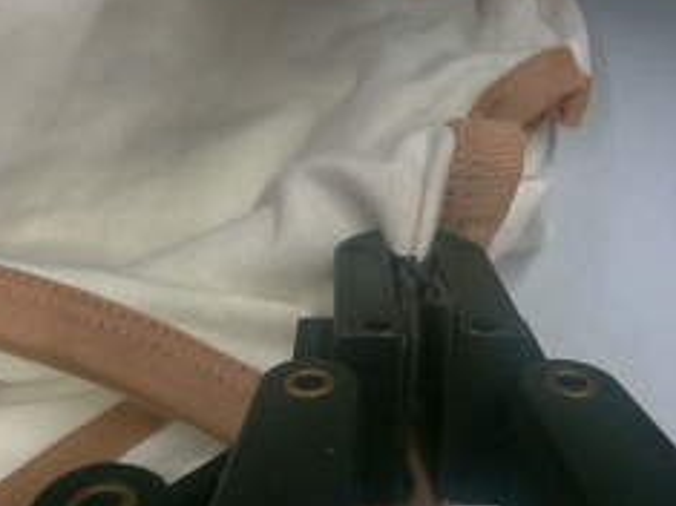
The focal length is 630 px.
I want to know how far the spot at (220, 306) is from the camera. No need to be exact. about 0.12 metres
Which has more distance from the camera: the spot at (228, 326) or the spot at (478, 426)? the spot at (228, 326)
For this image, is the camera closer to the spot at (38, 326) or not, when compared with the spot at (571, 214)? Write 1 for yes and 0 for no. 1
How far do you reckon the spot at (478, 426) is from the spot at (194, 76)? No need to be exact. about 0.15 metres
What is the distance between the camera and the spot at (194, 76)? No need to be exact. about 0.20 metres
